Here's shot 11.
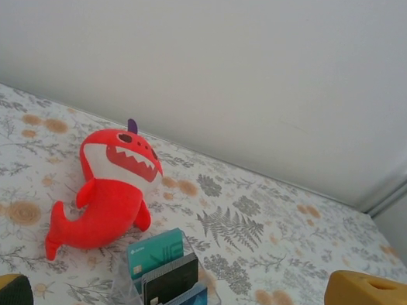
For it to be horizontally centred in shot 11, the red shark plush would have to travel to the right.
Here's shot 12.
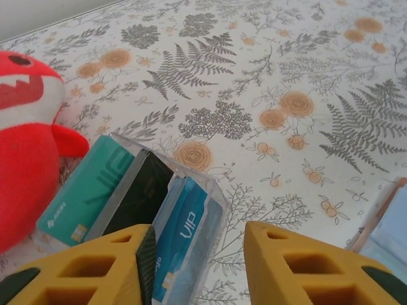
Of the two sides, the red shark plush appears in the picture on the left.
